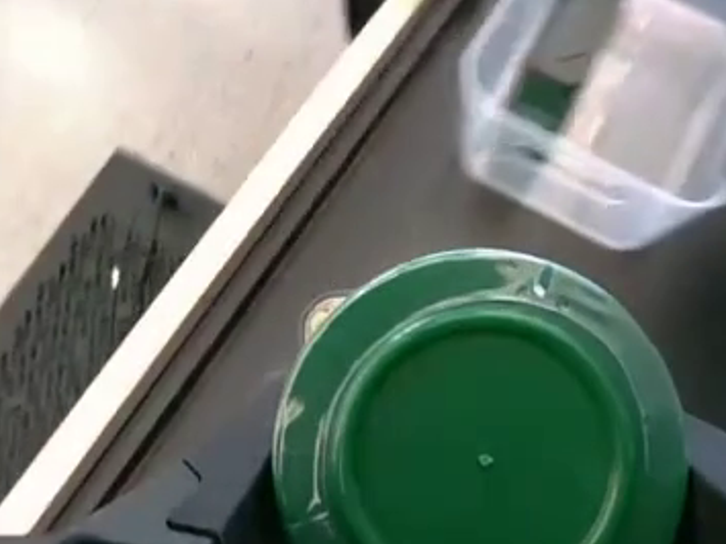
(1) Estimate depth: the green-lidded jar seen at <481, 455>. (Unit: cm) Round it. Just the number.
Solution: 7
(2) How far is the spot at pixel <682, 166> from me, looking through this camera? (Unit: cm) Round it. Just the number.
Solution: 39
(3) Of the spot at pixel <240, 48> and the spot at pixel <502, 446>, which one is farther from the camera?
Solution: spot at pixel <240, 48>
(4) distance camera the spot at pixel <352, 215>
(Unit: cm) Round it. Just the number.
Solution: 38
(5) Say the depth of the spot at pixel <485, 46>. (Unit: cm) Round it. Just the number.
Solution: 31
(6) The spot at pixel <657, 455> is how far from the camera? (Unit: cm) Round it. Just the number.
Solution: 7
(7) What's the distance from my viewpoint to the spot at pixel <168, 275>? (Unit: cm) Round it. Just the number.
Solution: 62
